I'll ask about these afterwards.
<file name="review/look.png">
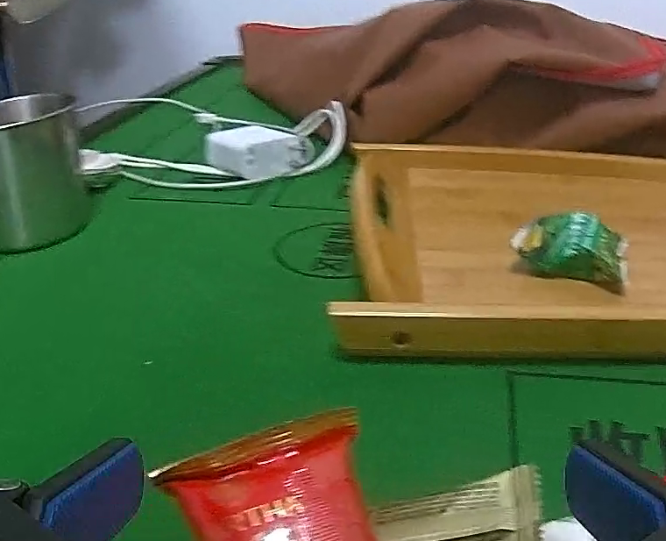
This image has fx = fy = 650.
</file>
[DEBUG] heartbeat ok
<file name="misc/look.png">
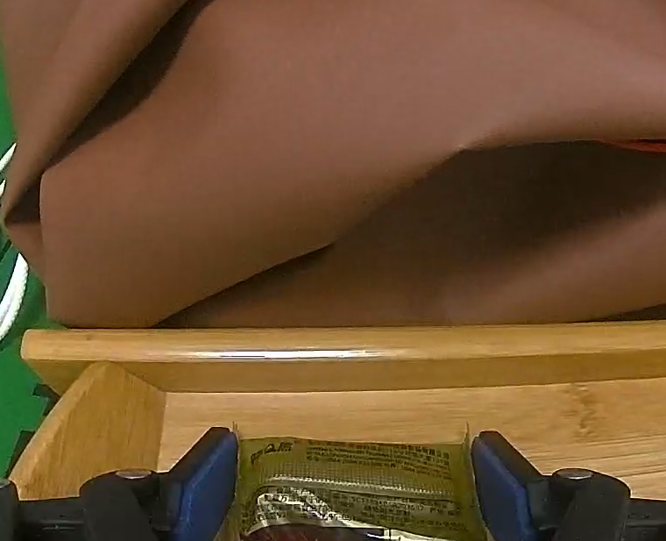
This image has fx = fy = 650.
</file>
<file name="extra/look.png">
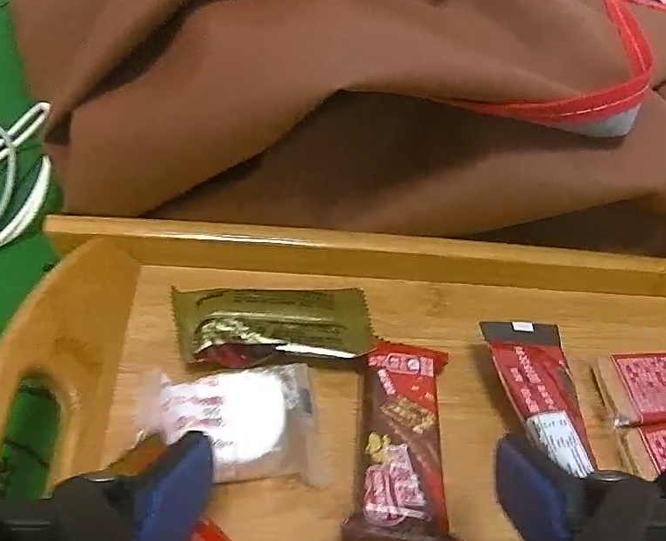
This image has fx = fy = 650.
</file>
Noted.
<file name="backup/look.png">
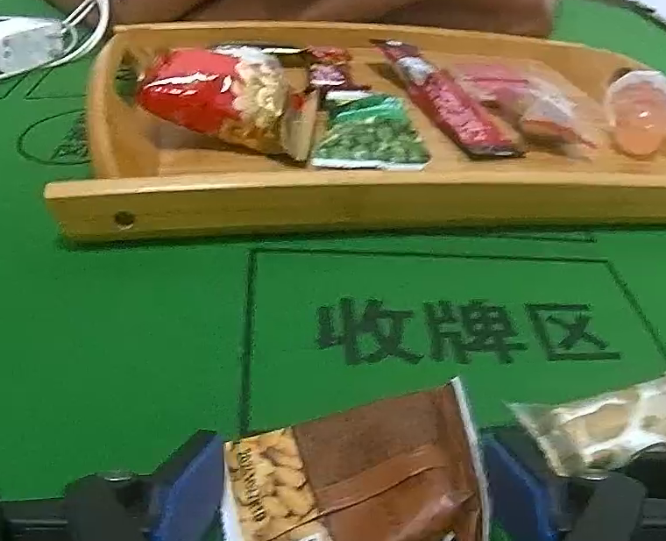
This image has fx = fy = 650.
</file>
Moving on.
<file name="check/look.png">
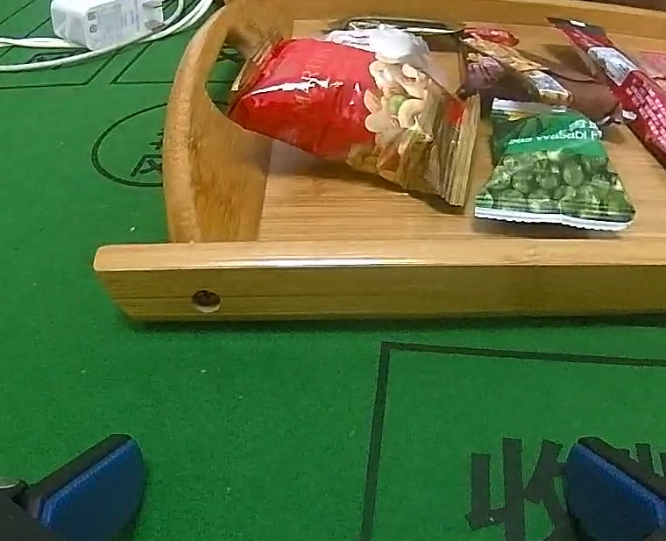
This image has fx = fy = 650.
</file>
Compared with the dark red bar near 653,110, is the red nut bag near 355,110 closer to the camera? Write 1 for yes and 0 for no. 1
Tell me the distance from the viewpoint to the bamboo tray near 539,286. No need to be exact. roughly 18 cm
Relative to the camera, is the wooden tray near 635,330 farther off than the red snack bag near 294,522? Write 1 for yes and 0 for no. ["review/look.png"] 1
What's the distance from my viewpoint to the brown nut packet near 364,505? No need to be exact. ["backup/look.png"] roughly 14 cm
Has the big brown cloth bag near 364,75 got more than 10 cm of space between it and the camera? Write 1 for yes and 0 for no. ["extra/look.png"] 1
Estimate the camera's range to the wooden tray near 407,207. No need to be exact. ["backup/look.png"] roughly 27 cm
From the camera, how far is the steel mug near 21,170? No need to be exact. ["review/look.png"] roughly 38 cm
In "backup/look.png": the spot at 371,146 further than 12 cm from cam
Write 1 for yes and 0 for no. 1
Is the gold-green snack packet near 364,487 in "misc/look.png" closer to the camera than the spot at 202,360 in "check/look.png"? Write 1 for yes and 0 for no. 1
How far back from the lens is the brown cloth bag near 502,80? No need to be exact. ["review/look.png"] roughly 49 cm
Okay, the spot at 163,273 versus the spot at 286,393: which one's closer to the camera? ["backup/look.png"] the spot at 286,393
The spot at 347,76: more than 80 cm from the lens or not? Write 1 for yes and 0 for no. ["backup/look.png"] 0
